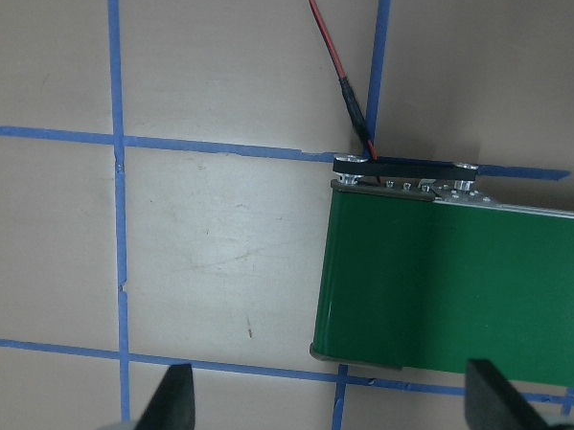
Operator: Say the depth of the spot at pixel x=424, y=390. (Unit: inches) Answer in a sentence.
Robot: I'd estimate 18.8 in.
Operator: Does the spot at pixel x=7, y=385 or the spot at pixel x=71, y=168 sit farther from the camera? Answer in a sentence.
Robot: That would be the spot at pixel x=7, y=385.
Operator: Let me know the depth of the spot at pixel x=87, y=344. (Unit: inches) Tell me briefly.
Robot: About 19.5 in.
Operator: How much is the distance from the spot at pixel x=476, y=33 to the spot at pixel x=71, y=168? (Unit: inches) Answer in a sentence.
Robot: That's roughly 15.7 in.
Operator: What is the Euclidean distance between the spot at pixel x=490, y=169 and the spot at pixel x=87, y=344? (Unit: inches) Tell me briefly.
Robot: ~18.0 in
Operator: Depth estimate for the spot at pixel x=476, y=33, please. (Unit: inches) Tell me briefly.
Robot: Maybe 15.0 in.
